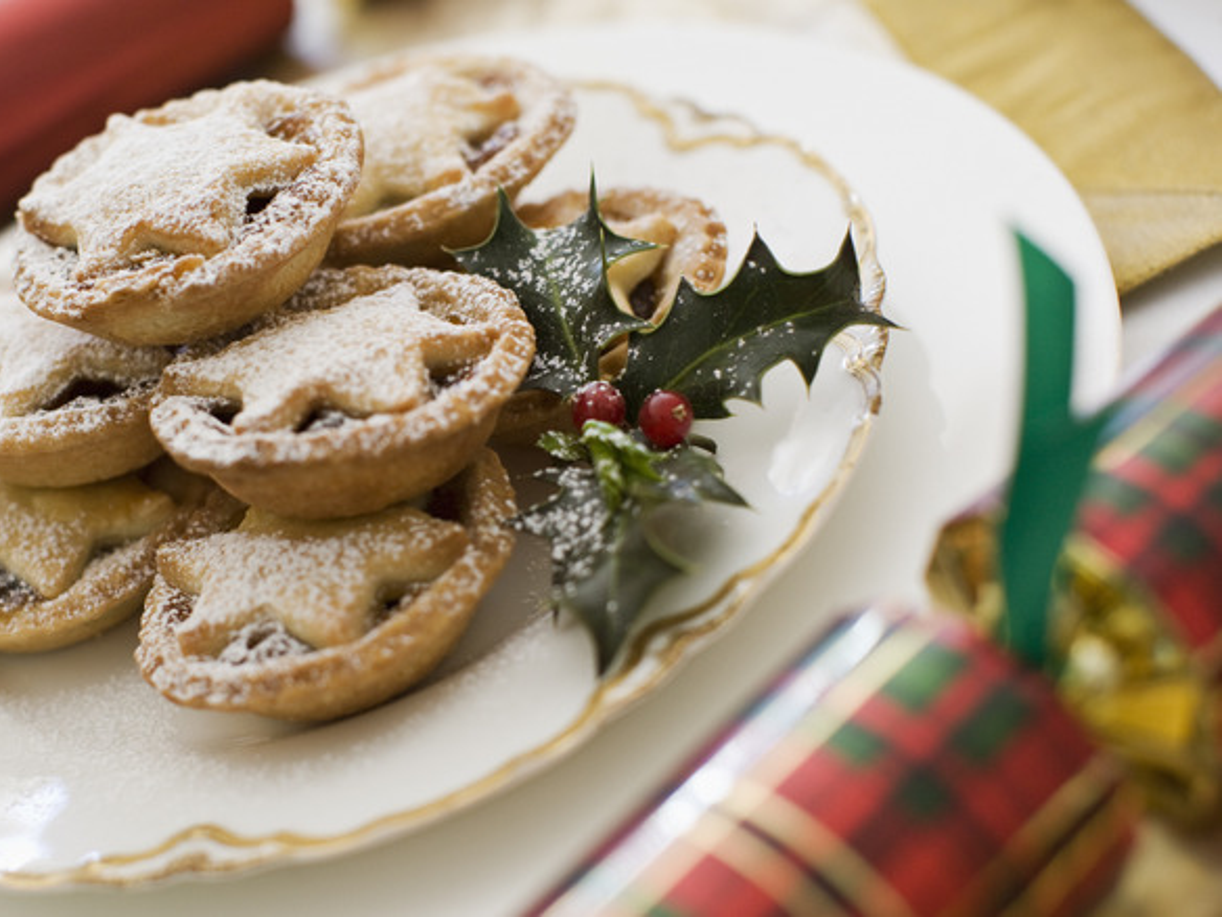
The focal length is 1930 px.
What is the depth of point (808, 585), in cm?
32.7
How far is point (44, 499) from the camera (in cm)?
37.7
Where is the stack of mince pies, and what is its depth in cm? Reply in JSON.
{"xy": [235, 394], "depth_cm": 34.2}
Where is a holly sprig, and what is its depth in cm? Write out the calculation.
Position in the image: (662, 361)
Opposite edges: (599, 666), (754, 235)
Apparent size = sqrt((754 - 599)^2 + (666 - 235)^2) = 458 px
True size: about 8.0 cm
Distance from the camera = focal length * true size / apparent size = 1930 * 8.0 / 458 = 33.7 cm
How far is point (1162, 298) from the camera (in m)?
0.357
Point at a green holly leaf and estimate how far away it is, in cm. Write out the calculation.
Position in the image: (745, 331)
Opposite edges: (620, 386), (858, 281)
Apparent size = sqrt((858 - 620)^2 + (386 - 281)^2) = 260 px
True size: about 4.6 cm
Distance from the camera = focal length * true size / apparent size = 1930 * 4.6 / 260 = 34.1 cm
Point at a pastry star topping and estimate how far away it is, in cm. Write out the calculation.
Position in the image: (333, 363)
Opposite edges: (187, 388), (488, 333)
Apparent size = sqrt((488 - 187)^2 + (388 - 333)^2) = 306 px
True size: about 5.4 cm
Distance from the camera = focal length * true size / apparent size = 1930 * 5.4 / 306 = 34.1 cm
